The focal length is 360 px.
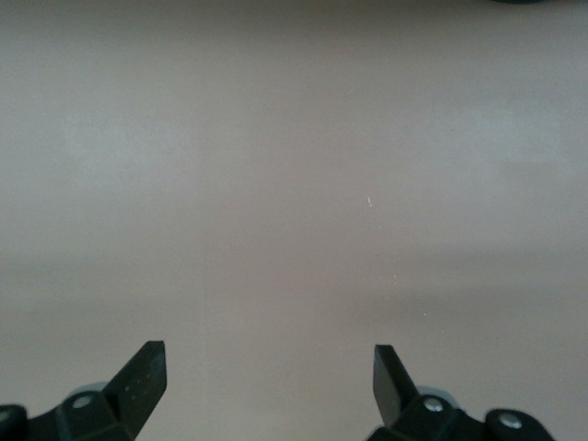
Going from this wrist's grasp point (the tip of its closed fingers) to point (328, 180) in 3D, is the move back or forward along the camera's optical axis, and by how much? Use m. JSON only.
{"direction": "forward", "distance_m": 0.378}

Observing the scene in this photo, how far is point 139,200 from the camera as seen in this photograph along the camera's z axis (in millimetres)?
543

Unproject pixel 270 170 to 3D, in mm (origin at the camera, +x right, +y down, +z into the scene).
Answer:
(-39, -78, 540)

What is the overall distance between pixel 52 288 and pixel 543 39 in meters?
0.840

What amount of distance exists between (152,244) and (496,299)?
549 mm

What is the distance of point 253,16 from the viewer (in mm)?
518

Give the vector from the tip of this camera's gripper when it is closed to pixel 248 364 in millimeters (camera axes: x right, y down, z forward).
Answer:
(-66, 169, 405)

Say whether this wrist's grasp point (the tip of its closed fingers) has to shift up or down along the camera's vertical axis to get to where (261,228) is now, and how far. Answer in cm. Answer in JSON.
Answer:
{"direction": "up", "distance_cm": 5.0}

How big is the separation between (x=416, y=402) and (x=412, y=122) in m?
0.494

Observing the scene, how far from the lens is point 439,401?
10.4cm

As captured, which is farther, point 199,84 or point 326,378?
point 326,378

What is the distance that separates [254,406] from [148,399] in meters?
0.500

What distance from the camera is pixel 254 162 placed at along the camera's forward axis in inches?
21.19

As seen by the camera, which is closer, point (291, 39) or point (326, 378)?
point (291, 39)

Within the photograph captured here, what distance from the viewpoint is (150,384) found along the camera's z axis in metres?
0.134

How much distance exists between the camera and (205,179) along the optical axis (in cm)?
54.1

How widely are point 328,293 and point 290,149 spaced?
0.230 meters

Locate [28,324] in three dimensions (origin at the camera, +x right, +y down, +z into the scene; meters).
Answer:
(-0.428, 0.164, 0.561)

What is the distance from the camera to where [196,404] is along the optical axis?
57.6cm

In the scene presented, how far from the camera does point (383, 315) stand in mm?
562

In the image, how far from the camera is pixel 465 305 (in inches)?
22.09

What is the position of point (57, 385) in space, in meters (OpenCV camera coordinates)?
(-0.388, 0.265, 0.571)

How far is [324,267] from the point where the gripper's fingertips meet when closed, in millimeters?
394

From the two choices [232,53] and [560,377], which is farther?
[560,377]

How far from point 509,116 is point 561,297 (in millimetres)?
298
